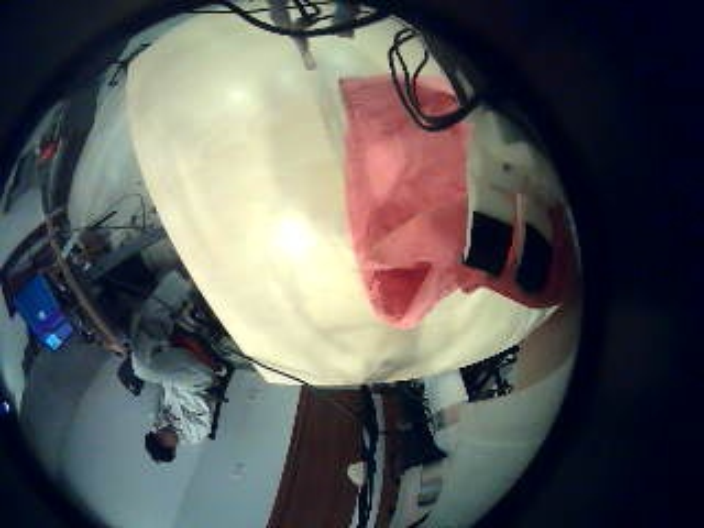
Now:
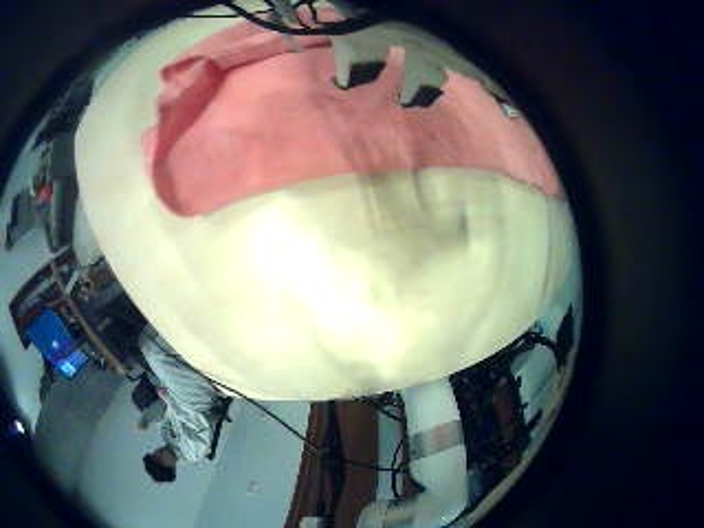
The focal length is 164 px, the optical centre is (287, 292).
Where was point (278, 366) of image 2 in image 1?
[357, 353]
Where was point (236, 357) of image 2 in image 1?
[318, 345]
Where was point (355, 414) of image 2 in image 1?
[342, 403]
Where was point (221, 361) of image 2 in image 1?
[293, 348]
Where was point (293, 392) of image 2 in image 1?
[349, 377]
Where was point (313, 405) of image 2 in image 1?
[303, 391]
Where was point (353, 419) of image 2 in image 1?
[340, 407]
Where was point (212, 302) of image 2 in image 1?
[335, 292]
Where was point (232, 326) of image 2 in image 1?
[340, 316]
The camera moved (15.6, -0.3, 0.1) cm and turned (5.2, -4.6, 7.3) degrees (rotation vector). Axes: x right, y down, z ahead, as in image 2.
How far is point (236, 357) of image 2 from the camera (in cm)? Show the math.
Same point in image 1: (318, 345)
Lens distortion: small
Without the rotation = (318, 345) rotated by (-5.2, 4.6, -7.3) degrees = (341, 358)
Parallax in x = 341 − 236 = 105 px
Pixels from centre = 341 − 287 = 54 px
Depth = (focal length × move right − pixels from centre × move ahead) / parallax = (164 × 15.6 − 54 × 0.1) / 105 = (2558.4 − 5.4) / 105 = 2553 / 105 = 24.3 cm
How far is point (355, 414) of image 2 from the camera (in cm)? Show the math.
Same point in image 1: (342, 403)
Lens distortion: too large to triangulate
Depth ≈ 114.9 cm
